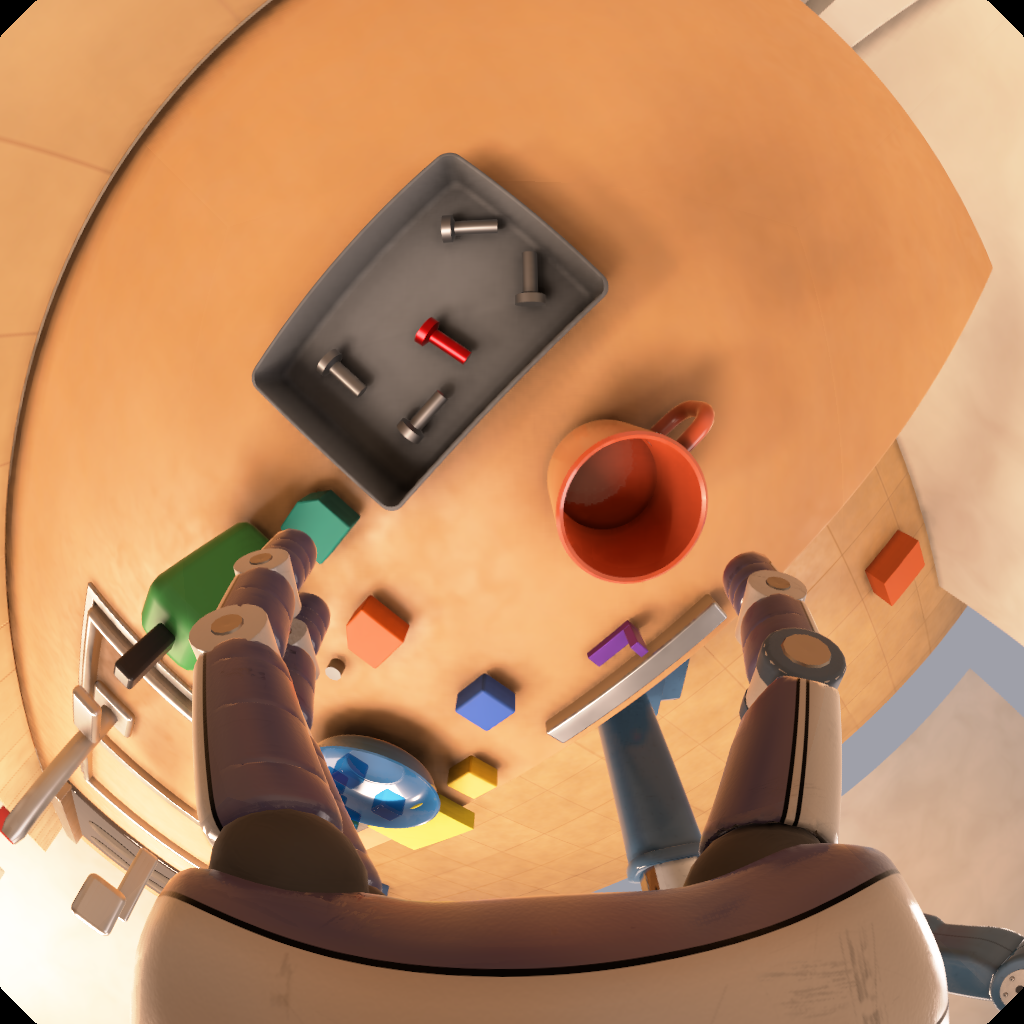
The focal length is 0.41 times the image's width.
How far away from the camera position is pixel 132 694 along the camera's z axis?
15.67 inches

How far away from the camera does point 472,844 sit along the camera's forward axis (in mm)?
1917

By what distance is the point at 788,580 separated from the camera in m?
0.102

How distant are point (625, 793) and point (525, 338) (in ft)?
3.038

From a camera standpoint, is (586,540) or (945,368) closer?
(586,540)

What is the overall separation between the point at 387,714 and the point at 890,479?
1936 millimetres

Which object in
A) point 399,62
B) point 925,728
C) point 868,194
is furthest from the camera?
point 925,728

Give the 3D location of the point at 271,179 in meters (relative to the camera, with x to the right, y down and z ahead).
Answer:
(-0.194, -0.268, 0.224)

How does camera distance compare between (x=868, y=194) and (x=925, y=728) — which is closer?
(x=868, y=194)

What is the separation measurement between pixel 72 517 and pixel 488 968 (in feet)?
2.008

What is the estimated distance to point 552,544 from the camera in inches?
12.65

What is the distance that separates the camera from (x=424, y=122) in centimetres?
21.6

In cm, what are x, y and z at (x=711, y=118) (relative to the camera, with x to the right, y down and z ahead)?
(16.3, -32.2, 20.8)

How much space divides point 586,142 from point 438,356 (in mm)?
203

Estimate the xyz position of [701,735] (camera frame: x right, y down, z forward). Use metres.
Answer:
(0.878, 1.036, 1.626)

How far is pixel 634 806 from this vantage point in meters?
0.723

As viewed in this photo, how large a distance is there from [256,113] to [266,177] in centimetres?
8.4

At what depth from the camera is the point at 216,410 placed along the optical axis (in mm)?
284

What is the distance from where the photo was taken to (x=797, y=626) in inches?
3.13

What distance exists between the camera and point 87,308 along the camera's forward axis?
24.1 cm

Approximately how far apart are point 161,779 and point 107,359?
0.724 m

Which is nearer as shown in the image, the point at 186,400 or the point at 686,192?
the point at 686,192

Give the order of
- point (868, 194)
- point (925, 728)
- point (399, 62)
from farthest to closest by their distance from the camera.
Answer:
point (925, 728) → point (868, 194) → point (399, 62)
